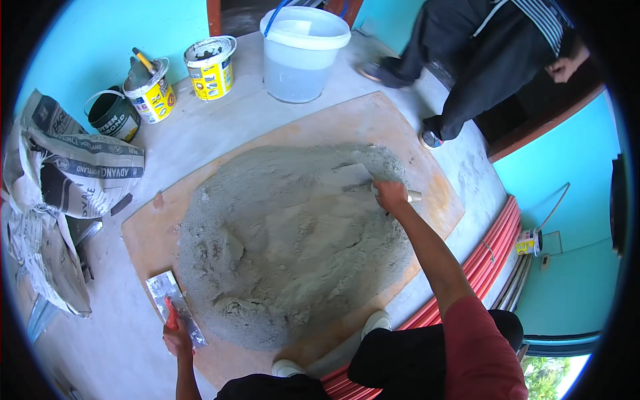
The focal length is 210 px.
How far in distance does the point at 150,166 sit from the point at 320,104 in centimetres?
67.3

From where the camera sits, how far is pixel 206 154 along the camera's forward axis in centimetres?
59.0

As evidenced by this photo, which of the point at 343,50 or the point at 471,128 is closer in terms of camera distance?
the point at 343,50

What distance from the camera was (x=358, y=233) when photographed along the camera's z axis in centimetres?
59.5

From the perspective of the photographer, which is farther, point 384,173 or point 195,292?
point 384,173

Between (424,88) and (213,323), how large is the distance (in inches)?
55.59

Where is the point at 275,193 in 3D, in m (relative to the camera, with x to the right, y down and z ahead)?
(-0.106, -0.027, 0.568)

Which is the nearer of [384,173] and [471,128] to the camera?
[384,173]

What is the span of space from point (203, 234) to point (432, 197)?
0.809 m

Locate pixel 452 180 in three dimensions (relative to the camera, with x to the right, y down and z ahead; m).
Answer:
(0.639, -0.106, 0.779)

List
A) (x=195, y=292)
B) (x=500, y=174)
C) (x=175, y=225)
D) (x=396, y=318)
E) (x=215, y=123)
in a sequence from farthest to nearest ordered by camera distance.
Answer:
1. (x=500, y=174)
2. (x=215, y=123)
3. (x=396, y=318)
4. (x=175, y=225)
5. (x=195, y=292)

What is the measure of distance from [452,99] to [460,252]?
0.621 m

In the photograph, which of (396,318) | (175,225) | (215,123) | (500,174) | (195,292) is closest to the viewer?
(195,292)

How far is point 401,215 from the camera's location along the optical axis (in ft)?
1.507

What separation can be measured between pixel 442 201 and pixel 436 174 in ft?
0.392

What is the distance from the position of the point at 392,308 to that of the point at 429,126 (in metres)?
0.761

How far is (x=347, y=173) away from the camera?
58.5 cm

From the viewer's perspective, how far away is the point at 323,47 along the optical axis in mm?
452

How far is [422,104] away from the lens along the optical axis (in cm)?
86.3

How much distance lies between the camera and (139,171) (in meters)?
0.491

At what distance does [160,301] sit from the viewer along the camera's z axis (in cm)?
42.0

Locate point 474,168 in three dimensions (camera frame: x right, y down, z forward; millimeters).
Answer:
(887, -193, 857)

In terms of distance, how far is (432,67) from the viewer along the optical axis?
109.3cm
